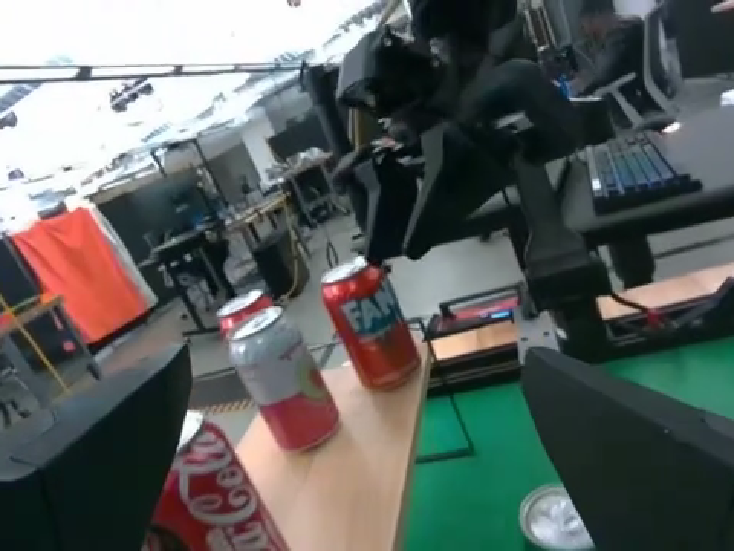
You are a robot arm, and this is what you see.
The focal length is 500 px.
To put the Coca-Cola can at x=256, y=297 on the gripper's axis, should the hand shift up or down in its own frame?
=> down
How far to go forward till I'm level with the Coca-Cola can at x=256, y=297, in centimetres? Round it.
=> 39 cm
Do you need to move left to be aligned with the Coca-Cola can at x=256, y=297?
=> yep
